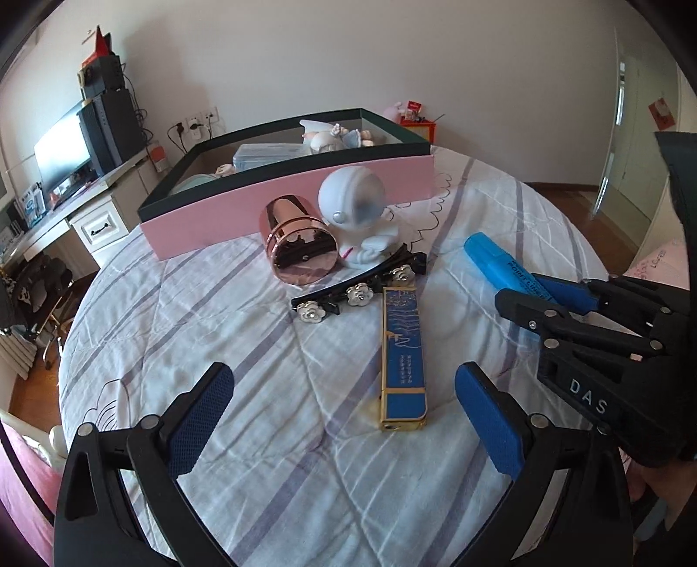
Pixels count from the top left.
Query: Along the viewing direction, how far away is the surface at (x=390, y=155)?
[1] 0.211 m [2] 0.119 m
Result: [1] 0.211 m
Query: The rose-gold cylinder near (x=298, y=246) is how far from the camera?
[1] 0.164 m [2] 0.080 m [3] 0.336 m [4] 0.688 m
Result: [1] 0.164 m
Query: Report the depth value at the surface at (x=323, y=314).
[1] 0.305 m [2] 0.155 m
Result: [2] 0.155 m
